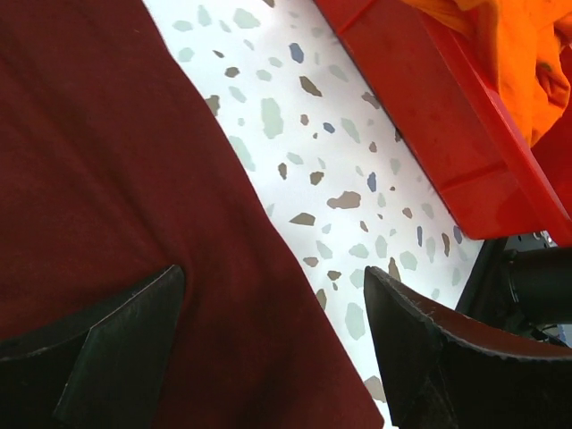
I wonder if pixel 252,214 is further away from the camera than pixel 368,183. no
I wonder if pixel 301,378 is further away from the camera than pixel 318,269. no
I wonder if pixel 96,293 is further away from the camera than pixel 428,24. no
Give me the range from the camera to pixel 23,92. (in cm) It's roughly 13.4 centimeters from the lens.
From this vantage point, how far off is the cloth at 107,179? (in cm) 14.2 centimeters, roughly.
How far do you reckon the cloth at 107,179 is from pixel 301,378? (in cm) Around 12.1 centimeters, point to point.
